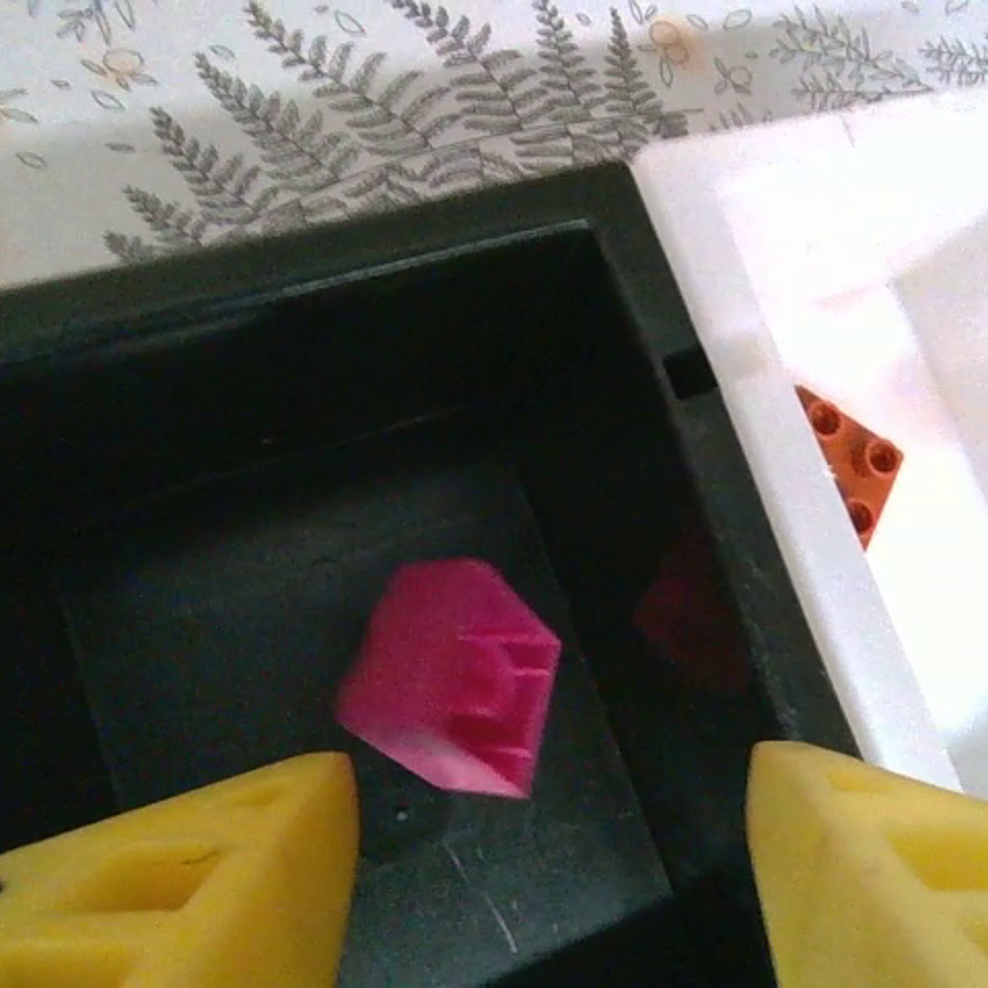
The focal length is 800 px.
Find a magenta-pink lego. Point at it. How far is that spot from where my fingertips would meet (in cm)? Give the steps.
Where the fingertips would meet: at (553, 788), depth ≈ 9.4 cm
Magenta-pink lego: at (445, 688), depth ≈ 13.9 cm
Forward = object depth - fingertip depth = 13.9 - 9.4 = 4.5 cm
Right of the fingertips ≈ -1.8 cm
Down from the fingertips ≈ -0.1 cm
Distance = sqrt(forward^2 + right^2 + down^2) = sqrt(4.5^2 + (-1.8)^2 + (-0.1)^2) = 4.8 cm
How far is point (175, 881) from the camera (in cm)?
7.3
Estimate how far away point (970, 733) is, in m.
0.201
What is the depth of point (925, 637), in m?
0.203
